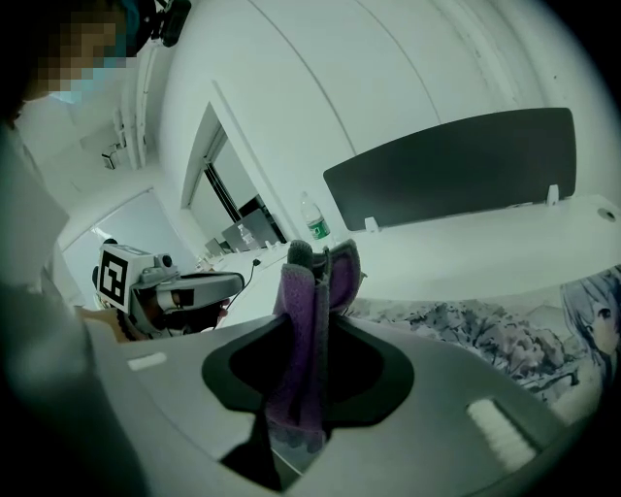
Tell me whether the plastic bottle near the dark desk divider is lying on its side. No, it's standing upright.
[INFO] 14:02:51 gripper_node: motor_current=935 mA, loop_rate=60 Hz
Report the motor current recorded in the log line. 935 mA
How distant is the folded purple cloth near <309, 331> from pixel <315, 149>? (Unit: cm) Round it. ~62 centimeters.
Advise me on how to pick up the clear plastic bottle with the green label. Grip it gently around the middle, keeping it upright.
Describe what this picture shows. A fisheye view from a gripper holding a folded purple and grey fabric item in a white room, with a desk, a dark divider, a bottle, an anime-style illustrated mat and another handheld gripper device with a square marker.
